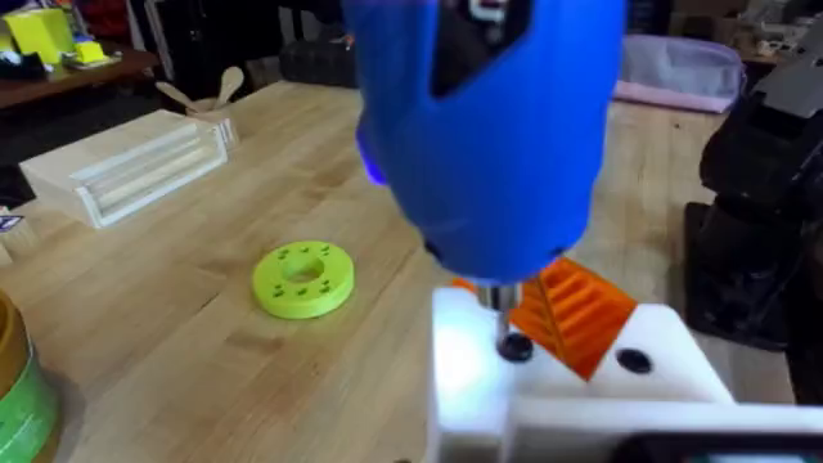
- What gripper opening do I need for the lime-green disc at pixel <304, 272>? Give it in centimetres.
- 8.8 cm, roughly.
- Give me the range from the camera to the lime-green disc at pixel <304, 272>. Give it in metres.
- The camera is 0.431 m from the lime-green disc at pixel <304, 272>.
